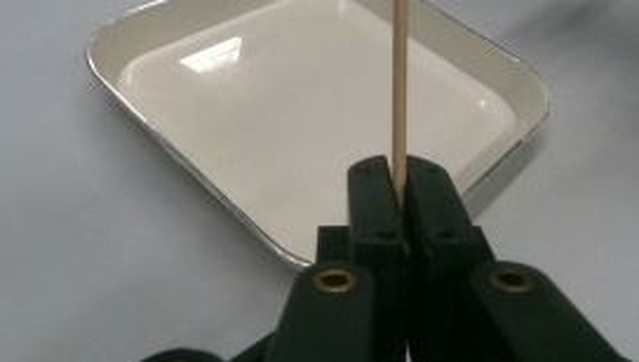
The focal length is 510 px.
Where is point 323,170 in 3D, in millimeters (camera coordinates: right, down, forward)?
(2, -4, 191)

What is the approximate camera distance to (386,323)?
0.080 meters

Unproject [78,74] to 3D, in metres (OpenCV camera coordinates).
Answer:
(-0.098, -0.044, 0.209)

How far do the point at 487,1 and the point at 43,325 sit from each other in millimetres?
276

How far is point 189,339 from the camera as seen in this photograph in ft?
0.480

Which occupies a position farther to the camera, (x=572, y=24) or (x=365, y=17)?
(x=572, y=24)

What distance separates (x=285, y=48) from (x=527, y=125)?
0.372ft

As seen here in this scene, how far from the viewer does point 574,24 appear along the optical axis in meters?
0.294

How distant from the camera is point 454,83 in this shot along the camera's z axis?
236 mm

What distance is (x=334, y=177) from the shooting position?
0.622 feet

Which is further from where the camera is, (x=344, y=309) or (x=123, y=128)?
(x=123, y=128)

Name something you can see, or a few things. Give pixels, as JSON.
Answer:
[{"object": "thin wooden skewer", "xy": [400, 64]}]

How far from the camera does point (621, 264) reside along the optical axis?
184 mm

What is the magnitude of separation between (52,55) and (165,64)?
46mm

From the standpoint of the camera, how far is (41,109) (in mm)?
194

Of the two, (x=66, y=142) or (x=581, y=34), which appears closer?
(x=66, y=142)

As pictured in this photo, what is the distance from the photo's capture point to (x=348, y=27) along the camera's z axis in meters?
0.254

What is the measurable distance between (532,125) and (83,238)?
17.0 cm
